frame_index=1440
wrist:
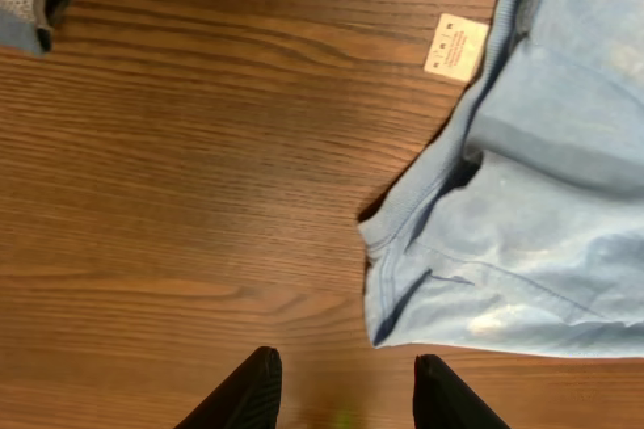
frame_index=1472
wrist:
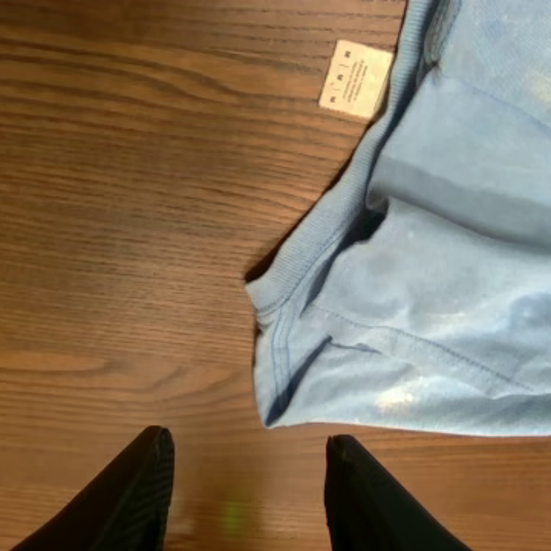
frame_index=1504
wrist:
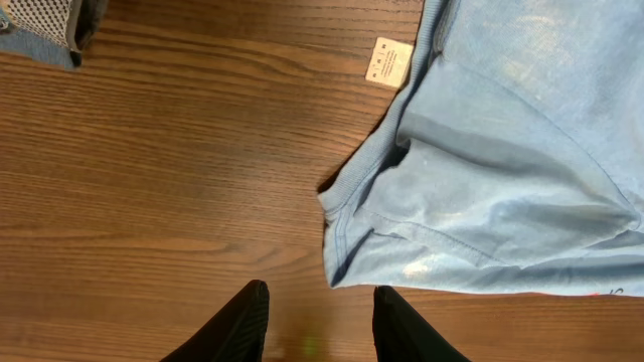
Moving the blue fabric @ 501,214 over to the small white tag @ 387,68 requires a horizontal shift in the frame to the left.
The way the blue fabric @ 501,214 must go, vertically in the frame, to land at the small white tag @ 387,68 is up.
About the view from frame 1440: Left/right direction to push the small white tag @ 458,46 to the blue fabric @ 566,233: right.
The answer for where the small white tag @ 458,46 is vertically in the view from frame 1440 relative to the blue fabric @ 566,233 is up.
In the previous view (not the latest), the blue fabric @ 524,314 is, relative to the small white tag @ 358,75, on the right.
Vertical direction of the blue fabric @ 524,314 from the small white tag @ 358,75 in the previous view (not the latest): down
